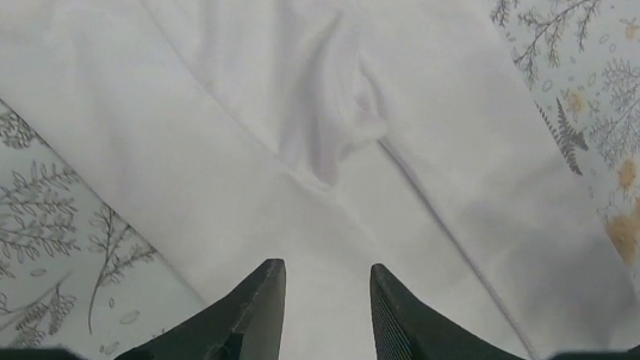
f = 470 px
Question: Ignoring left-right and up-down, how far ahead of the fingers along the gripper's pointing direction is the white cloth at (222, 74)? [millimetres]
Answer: 118

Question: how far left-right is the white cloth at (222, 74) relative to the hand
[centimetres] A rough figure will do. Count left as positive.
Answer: 5

